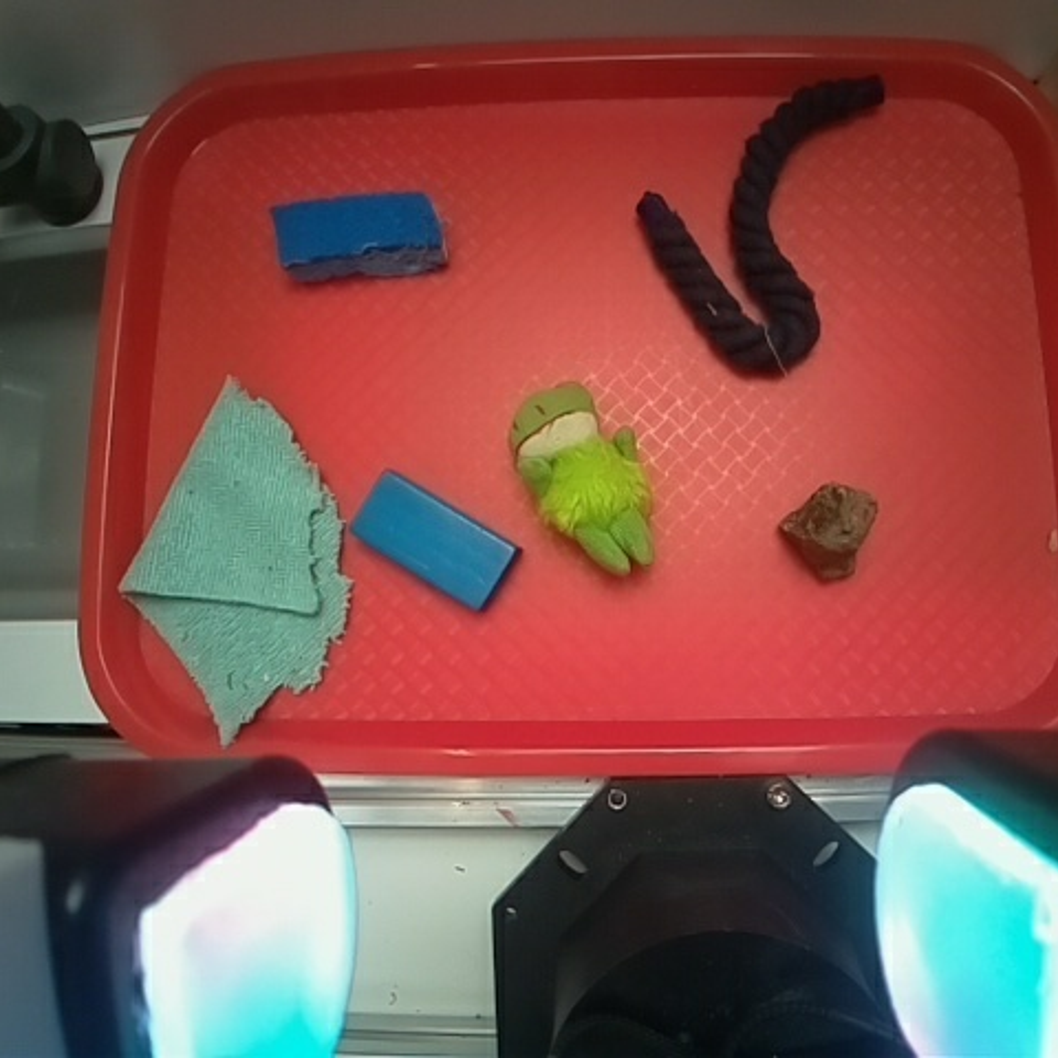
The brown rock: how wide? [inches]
1.5 inches.

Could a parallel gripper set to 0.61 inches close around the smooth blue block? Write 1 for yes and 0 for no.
0

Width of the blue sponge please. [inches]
1.4 inches.

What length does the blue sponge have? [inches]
3.0 inches.

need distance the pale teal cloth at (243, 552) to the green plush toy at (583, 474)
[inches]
6.2 inches.

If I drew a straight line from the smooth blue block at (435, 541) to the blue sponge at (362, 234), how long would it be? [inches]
5.4 inches.

